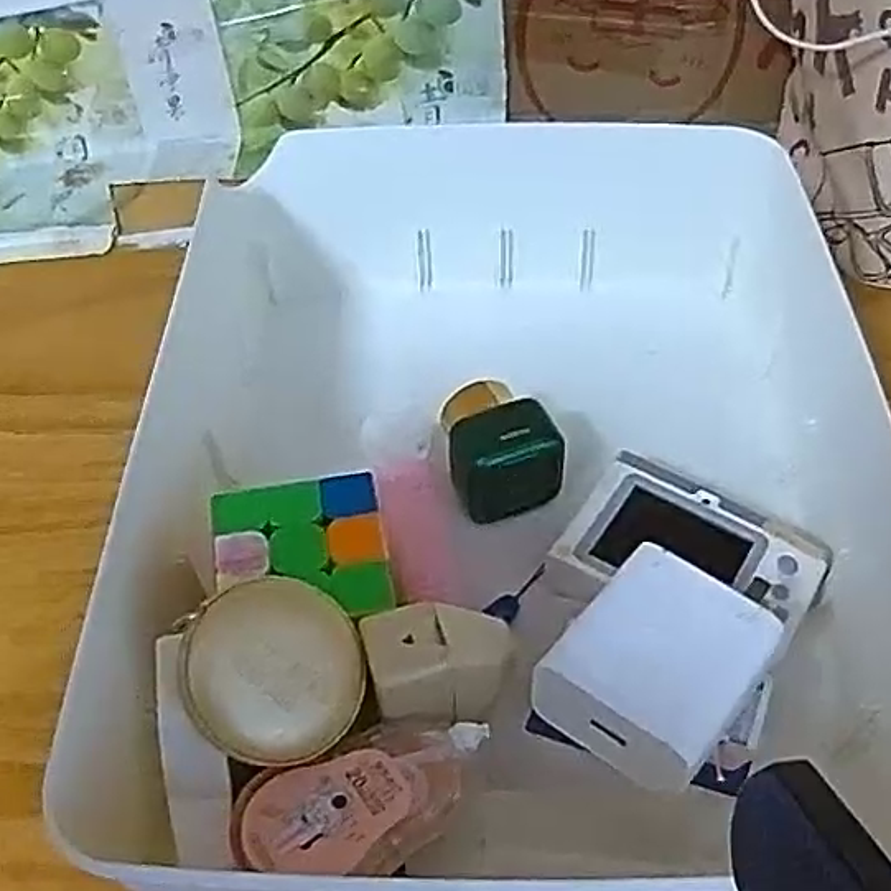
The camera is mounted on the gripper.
1. Compared with the colour cube seen at 310,532, is the gold cap seen at 471,402 further right or left in the photo?
right
2. Looking at the picture, is the round cream compact down or up from the colour cube seen at 310,532? Just say which.
down
3. If someone slid the gold cap seen at 471,402 over to the white cube-shaped adapter, would it travel up or down in the frame?
down
